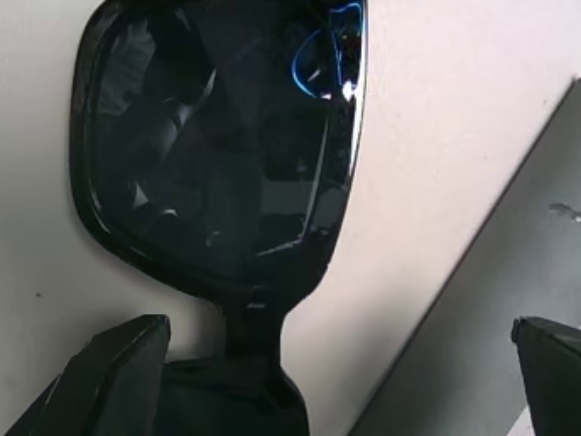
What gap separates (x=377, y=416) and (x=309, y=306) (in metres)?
0.036

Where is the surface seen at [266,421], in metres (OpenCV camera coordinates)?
(-0.005, 0.043, 0.139)

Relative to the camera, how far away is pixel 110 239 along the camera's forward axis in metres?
0.129

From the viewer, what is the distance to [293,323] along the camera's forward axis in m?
0.156

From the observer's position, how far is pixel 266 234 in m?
0.130

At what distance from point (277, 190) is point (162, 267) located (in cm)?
2.7

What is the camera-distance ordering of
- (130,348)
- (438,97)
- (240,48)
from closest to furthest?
(130,348)
(240,48)
(438,97)

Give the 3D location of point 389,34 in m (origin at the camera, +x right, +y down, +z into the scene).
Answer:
(0.021, -0.039, 0.147)

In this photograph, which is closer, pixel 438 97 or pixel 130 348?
pixel 130 348

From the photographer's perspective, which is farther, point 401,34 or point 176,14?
point 401,34

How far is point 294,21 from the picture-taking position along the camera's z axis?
12.6cm

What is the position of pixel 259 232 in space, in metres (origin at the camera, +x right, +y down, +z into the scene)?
(-0.006, 0.003, 0.130)

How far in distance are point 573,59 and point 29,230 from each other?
13.2 centimetres

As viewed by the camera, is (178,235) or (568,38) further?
(568,38)

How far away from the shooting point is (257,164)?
129 millimetres

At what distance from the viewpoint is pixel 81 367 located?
0.326 ft

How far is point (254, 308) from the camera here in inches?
5.23

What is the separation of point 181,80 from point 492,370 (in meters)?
0.095

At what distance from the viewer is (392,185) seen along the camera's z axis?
6.18 inches

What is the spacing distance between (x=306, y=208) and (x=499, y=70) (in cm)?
6.4

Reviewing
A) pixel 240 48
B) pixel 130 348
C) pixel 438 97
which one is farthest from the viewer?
pixel 438 97

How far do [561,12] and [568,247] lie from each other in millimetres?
55

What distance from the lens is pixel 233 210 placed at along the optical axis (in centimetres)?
13.0
